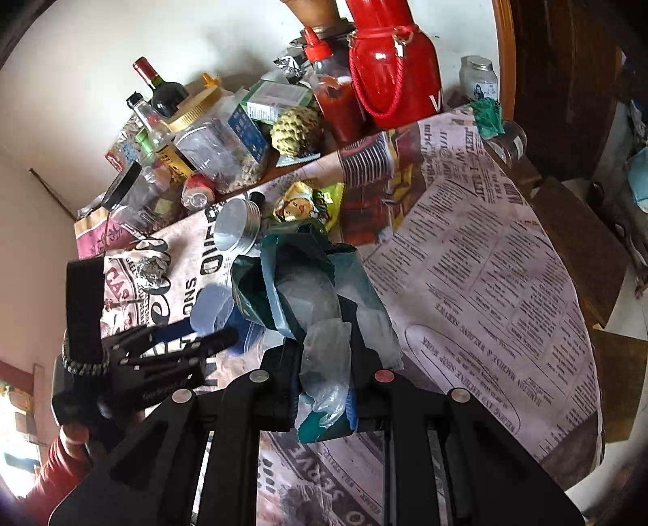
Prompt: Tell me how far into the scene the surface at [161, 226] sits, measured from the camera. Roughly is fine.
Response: 343 mm

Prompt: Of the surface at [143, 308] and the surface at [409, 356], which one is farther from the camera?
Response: the surface at [143, 308]

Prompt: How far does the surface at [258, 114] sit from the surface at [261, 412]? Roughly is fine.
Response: 423 mm

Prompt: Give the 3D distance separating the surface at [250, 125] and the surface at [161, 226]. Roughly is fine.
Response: 212 mm

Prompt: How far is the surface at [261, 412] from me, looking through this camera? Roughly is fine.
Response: 66 mm

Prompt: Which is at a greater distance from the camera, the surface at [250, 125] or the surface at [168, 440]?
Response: the surface at [250, 125]

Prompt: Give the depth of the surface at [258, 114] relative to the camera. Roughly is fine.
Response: 352 mm

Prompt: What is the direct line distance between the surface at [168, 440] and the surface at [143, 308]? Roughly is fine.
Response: 377 mm

